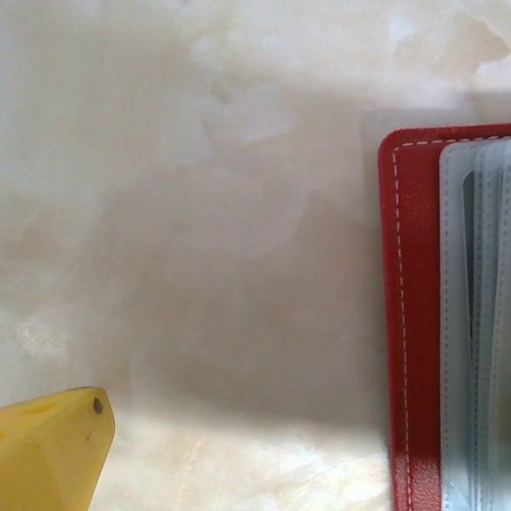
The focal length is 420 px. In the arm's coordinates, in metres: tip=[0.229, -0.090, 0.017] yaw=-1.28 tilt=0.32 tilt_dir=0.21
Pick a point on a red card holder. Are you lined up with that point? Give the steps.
Red card holder: pixel (410, 151)
Going straight down, the gripper lands at: (319, 393)
Offset right in the picture ≈ 0.019 m
Offset up in the picture ≈ 0.057 m
Picture right, in the arm's axes = (cos(yaw), sin(yaw)) = (cos(-1.28), sin(-1.28)) = (0.287, -0.958)
Picture up, in the arm's axes = (-sin(yaw), cos(yaw)) = (0.958, 0.287)
Move = offset right × picture right + offset up × picture up = 0.019 × (0.287, -0.958) + 0.057 × (0.958, 0.287) = (0.060, -0.002) m
Target = tip + move = (0.229, -0.090) + (0.060, -0.002) = (0.289, -0.092) m
Distance to move = √(0.060² + (-0.002)²) = 0.060 m
Lined up (within 0.02 m)? 0.060 ≥ 0.02, so no
